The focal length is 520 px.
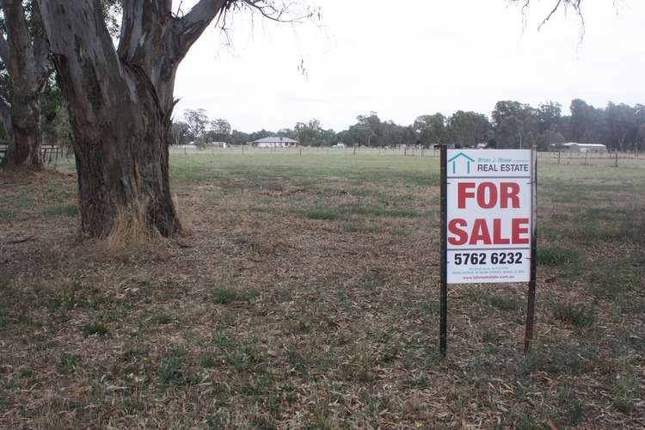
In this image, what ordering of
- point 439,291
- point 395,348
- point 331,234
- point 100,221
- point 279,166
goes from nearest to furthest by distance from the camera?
1. point 395,348
2. point 439,291
3. point 100,221
4. point 331,234
5. point 279,166

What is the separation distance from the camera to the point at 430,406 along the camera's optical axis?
11.2 ft

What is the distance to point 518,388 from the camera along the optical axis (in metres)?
3.65

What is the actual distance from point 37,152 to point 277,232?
43.5ft

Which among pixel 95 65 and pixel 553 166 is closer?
pixel 95 65

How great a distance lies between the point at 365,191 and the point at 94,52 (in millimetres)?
10346

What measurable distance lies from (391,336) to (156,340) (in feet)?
6.48

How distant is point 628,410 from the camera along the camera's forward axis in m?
3.36

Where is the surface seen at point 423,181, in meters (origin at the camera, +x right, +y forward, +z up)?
(3.86, 20.02, 1.27)

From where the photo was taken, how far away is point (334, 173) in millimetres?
25031

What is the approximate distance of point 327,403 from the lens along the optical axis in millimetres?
3385

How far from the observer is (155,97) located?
739 centimetres

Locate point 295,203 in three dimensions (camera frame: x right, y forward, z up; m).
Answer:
(-0.66, 12.71, 0.28)

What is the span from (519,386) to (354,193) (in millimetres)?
11822

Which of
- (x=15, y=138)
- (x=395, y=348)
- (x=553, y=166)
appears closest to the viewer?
(x=395, y=348)

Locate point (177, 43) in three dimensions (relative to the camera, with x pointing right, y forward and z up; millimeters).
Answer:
(-2135, 7715, 2527)

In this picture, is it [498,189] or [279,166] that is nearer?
[498,189]

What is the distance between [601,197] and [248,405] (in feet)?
49.7

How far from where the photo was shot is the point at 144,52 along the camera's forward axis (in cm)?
724

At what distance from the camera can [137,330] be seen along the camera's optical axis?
14.9 ft

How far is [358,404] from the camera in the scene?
11.2 feet

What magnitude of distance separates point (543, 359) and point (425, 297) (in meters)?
1.65

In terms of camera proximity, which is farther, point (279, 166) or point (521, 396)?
point (279, 166)
